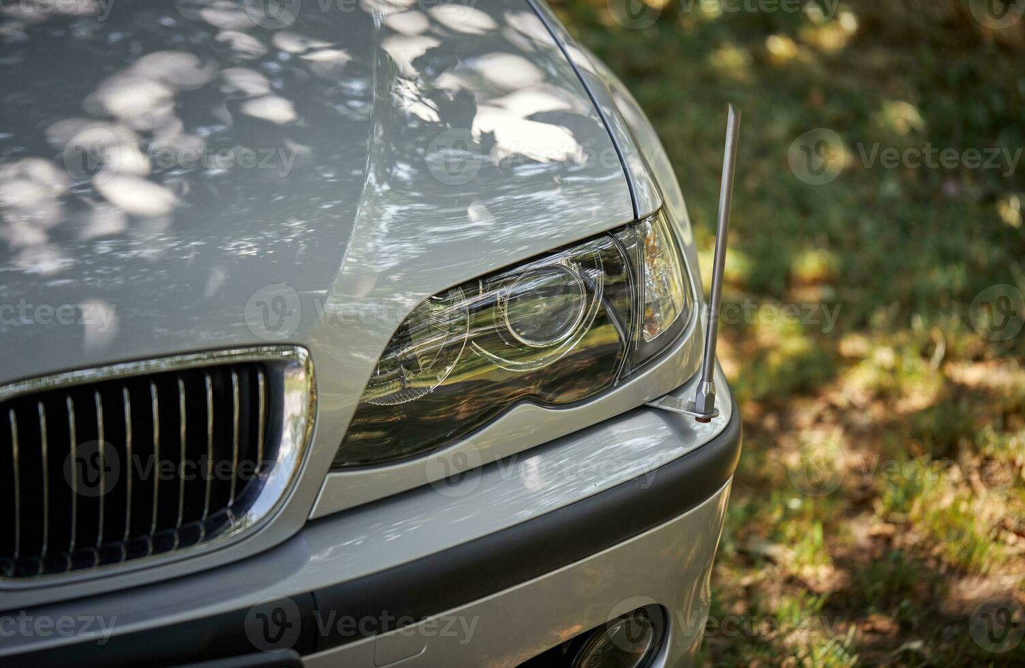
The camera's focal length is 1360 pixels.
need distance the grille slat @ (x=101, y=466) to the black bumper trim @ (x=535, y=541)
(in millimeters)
approximately 449 mm

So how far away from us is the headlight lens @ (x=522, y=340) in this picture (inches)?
approximately 58.6 in

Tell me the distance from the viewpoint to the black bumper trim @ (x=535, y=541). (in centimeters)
approximately 143.4 cm

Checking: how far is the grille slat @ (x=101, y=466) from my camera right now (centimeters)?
approximately 135.2 cm

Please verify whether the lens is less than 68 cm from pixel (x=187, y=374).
no

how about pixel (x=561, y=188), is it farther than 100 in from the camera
no

